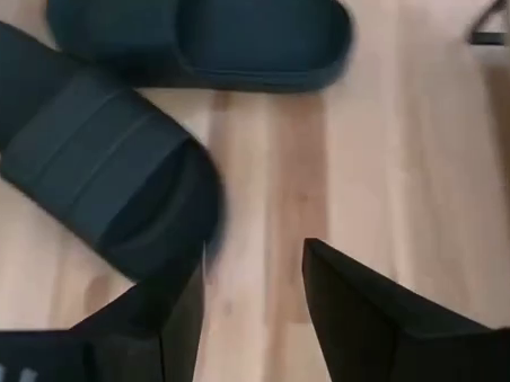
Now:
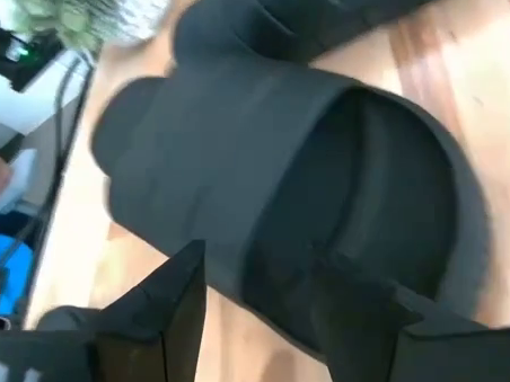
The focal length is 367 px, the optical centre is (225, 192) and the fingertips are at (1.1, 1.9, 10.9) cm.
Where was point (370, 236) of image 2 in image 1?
[171, 222]
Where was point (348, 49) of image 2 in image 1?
[183, 89]
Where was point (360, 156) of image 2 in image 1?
[176, 180]
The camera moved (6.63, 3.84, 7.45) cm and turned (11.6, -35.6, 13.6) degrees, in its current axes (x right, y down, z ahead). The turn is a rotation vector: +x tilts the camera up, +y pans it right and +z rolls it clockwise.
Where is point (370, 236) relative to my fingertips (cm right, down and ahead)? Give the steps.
In image 1: (171, 222)
Lens distortion: small
Corrected for the turn = (171, 222) rotated by (-11.6, 35.6, -13.6) degrees = (437, 293)
Shift in x = 437 - 370 = 67 px
Pixels from centre = 437 - 225 = 212 px
Depth = (focal length · move right - pixels from centre · move ahead) / shift = (367 · 6.63 - 212 · 7.45) / 67 = (2433.21 - 1579.4) / 67 = 853.81 / 67 = 12.7 cm
Right of the camera = (x - centre x) · depth / focal length = (370 - 225) · 12.7 / 367 = 5.0 cm
Down from the camera = (y - centre y) · depth / focal length = (236 - 192) · 12.7 / 367 = 1.5 cm
From the fingertips = (right, down, depth) - fingertips = (5.0, 1.5, 12.7) - (1.1, 1.9, 10.9) = (3.9, -0.4, 1.8) cm
Would closing now pinch that exact spot? no
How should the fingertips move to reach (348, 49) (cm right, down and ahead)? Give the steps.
In image 1: (183, 89)
Lens distortion: small
Corrected for the turn = (183, 89) rotated by (-11.6, 35.6, -13.6) degrees = (407, 145)
Shift in y = 145 - 49 = 96 px
Pixels from centre = 145 - 192 = -47 px
Depth = (focal length · move down - pixels from centre · move ahead) / shift = (367 · 3.84 - (-47) · 7.45) / 96 = (1409.28 - (-350.15)) / 96 = 1759.43 / 96 = 18.3 cm
Right of the camera = (x - centre x) · depth / focal length = (348 - 225) · 18.3 / 367 = 6.1 cm
Down from the camera = (y - centre y) · depth / focal length = (49 - 192) · 18.3 / 367 = -7.1 cm
From the fingertips = (right, down, depth) - fingertips = (6.1, -7.1, 18.3) - (1.1, 1.9, 10.9) = (5.0, -9.0, 7.4) cm
Would closing now pinch that exact spot? no
